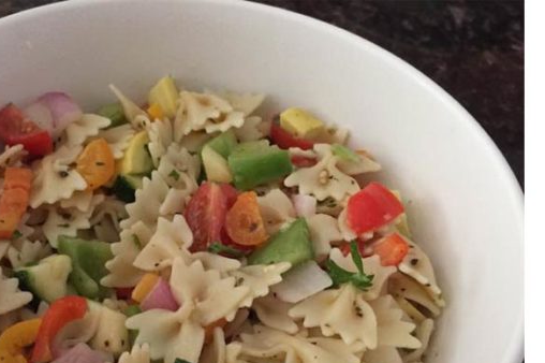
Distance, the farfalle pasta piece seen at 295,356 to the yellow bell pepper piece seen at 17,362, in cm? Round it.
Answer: roughly 9 cm
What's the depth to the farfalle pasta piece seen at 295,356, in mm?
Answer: About 420 mm.
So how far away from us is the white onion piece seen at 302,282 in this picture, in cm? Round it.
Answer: About 44 cm from the camera.
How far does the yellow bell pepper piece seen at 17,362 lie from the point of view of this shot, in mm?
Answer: It's roughly 417 mm from the lens.
